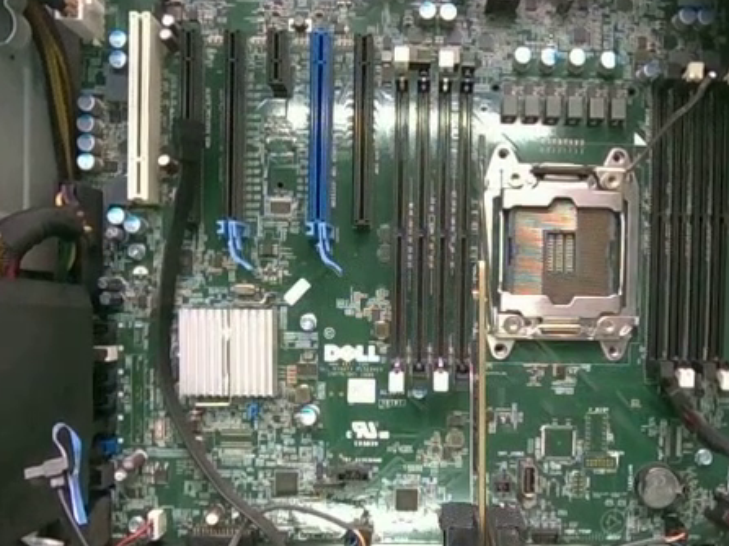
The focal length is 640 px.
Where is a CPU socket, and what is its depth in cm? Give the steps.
Position in the image: (561, 222)
Edges: (561, 165), (561, 339)
Size in pixels = 339 − 165 = 174 px
Physical size ≈ 8.4 cm
Distance = focal length × physical size ÷ size in pixels = 640 × 8.4 ÷ 174 = 30.9 cm
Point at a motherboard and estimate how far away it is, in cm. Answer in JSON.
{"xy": [455, 246], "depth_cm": 31.0}
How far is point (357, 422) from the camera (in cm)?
31.4
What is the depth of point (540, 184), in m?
0.310
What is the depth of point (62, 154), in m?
0.298
